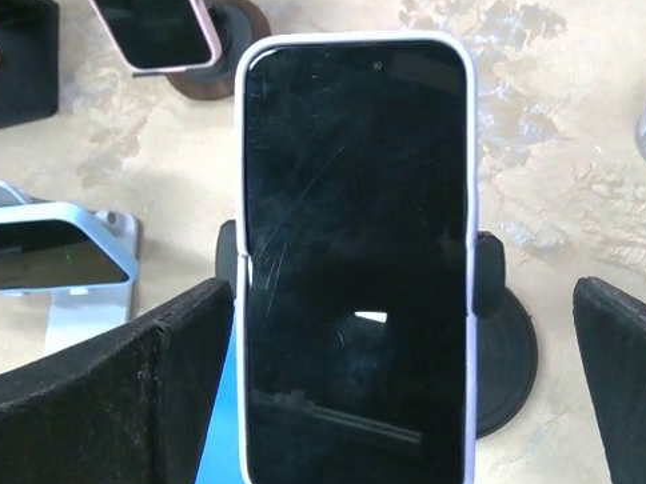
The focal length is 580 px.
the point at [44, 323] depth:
48.2 cm.
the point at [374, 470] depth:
18.1 cm.
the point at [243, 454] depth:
19.2 cm.
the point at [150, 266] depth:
46.4 cm.
